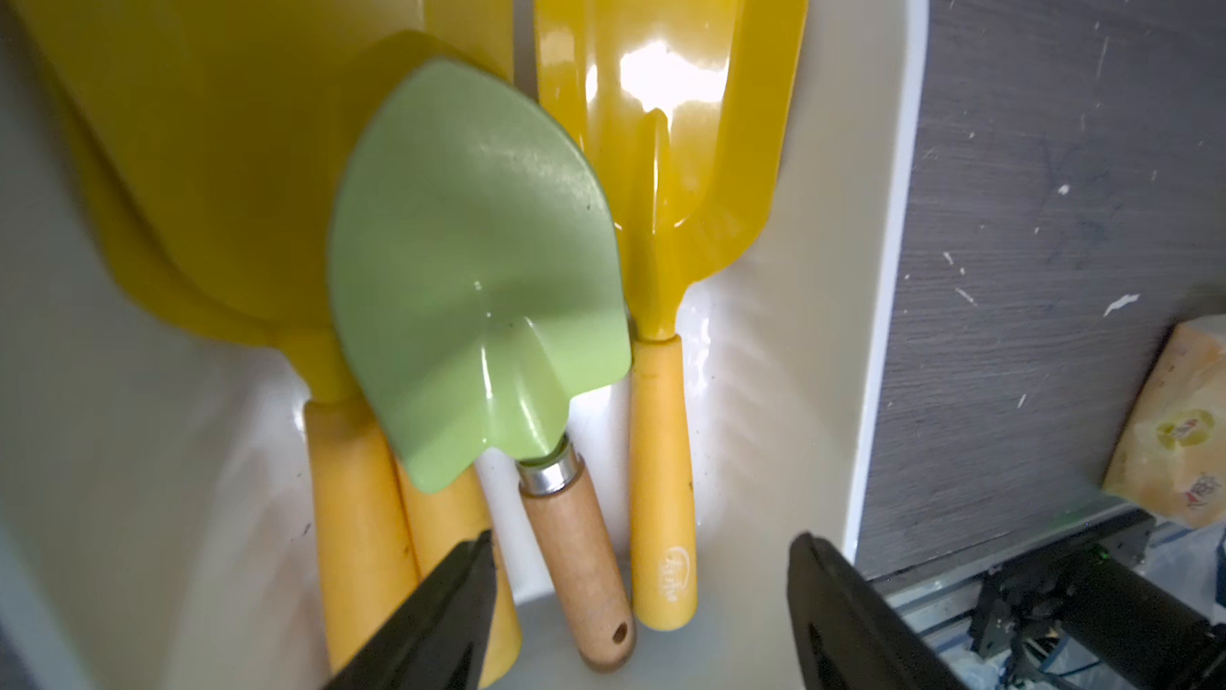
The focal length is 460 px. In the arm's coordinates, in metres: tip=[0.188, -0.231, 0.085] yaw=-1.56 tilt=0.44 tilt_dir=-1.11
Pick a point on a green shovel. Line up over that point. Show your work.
Green shovel: at (474, 269)
Spot straight below the gripper: (565, 445)
Offset right in the picture ~ -0.021 m
Offset up in the picture ~ 0.054 m
Picture right, in the arm's axes = (cos(yaw), sin(yaw)) = (cos(-1.56), sin(-1.56)) = (0.011, -1.000)
Picture up, in the arm's axes = (-sin(yaw), cos(yaw)) = (1.000, 0.011)
Move = offset right * picture right + offset up * picture up = -0.021 * (0.011, -1.000) + 0.054 * (1.000, 0.011) = (0.054, 0.022) m
Target = tip + move = (0.188, -0.231) + (0.054, 0.022) = (0.242, -0.209) m
Length of the move = sqrt(0.054**2 + 0.022**2) = 0.058 m
Lined up before the move (within 0.02 m)? 0.058 >= 0.02, so no
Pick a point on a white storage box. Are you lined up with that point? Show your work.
White storage box: at (882, 269)
Spot straight below the gripper: (565, 445)
Offset right in the picture ~ 0.068 m
Offset up in the picture ~ 0.053 m
Picture right, in the arm's axes = (cos(yaw), sin(yaw)) = (cos(-1.56), sin(-1.56)) = (0.011, -1.000)
Picture up, in the arm's axes = (-sin(yaw), cos(yaw)) = (1.000, 0.011)
Move = offset right * picture right + offset up * picture up = 0.068 * (0.011, -1.000) + 0.053 * (1.000, 0.011) = (0.054, -0.067) m
Target = tip + move = (0.188, -0.231) + (0.054, -0.067) = (0.242, -0.298) m
Length of the move = sqrt(0.054**2 + (-0.067)**2) = 0.086 m
Lined up (within 0.02 m)? 0.086 >= 0.02, so no
